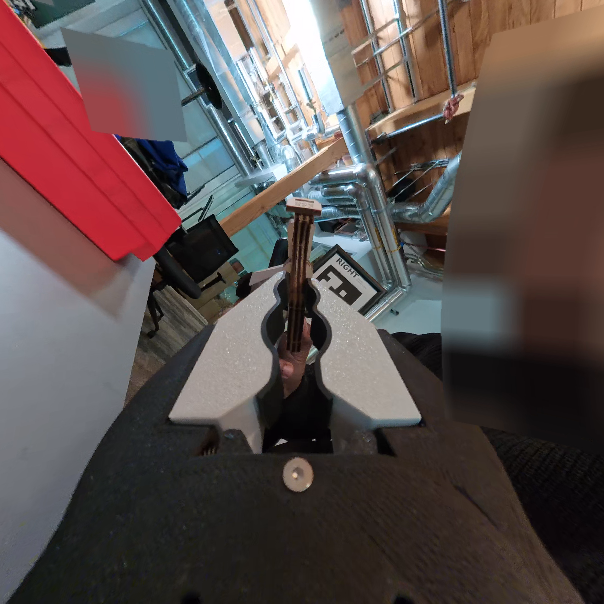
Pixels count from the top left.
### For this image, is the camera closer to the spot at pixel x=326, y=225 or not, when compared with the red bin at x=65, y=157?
no

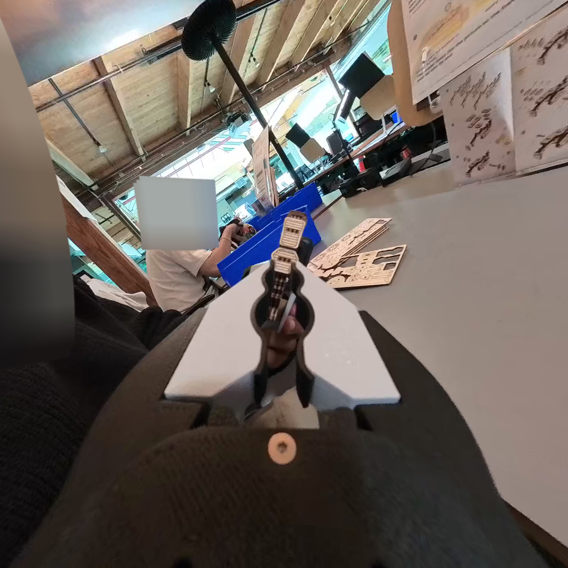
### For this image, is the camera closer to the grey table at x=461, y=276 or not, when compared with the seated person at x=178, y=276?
yes

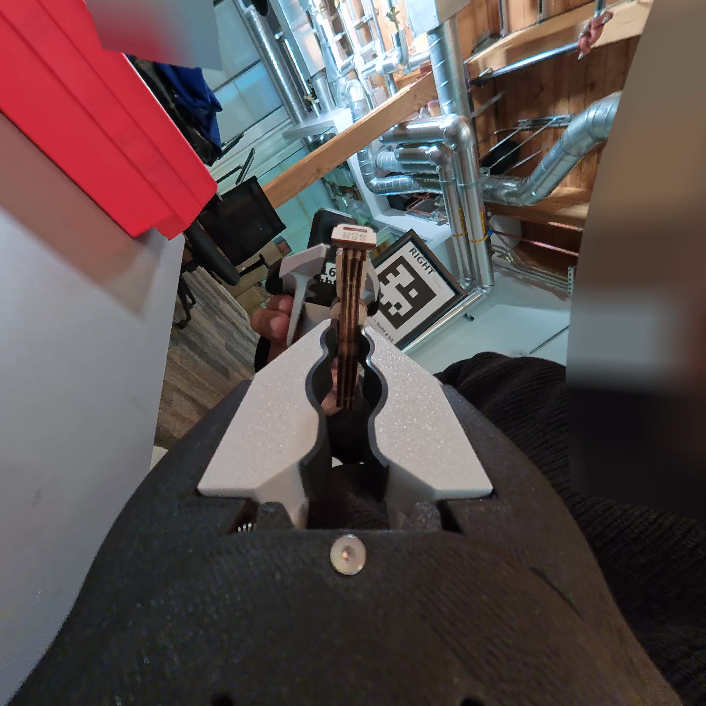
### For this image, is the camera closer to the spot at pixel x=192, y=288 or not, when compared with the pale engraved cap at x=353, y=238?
no

